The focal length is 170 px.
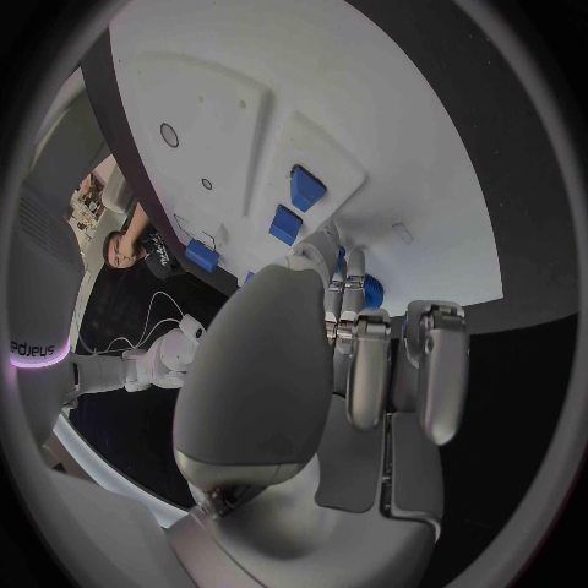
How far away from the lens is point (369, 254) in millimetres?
139

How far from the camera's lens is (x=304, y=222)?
12.8 centimetres

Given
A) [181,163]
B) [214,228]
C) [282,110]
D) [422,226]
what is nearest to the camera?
[282,110]

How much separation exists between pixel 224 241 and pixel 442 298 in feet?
0.972

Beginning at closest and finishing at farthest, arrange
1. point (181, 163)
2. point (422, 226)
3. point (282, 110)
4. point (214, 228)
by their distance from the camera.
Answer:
point (282, 110) → point (422, 226) → point (181, 163) → point (214, 228)

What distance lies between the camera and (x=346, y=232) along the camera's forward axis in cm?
12.9

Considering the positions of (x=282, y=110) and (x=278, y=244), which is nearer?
(x=282, y=110)

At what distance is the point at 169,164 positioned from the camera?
12.3 cm

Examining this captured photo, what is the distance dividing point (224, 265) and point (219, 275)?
0.413 feet

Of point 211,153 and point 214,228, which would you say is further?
point 214,228

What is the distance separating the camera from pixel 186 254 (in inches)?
10.68

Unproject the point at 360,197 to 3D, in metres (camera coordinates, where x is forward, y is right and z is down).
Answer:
(0.100, 0.045, -0.053)

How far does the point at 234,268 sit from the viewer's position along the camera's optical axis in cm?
32.5

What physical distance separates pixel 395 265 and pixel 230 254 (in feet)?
0.804

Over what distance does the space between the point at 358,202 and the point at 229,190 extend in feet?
0.356

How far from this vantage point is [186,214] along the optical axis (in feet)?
0.590

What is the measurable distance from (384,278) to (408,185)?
3.56 inches

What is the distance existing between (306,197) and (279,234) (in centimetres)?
4.1

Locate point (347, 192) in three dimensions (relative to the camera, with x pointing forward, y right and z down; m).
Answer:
(0.093, 0.033, -0.051)

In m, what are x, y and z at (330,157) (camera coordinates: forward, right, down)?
(0.079, 0.020, -0.062)

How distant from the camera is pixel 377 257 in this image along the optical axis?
0.451ft

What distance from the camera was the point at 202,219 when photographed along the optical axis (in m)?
0.187
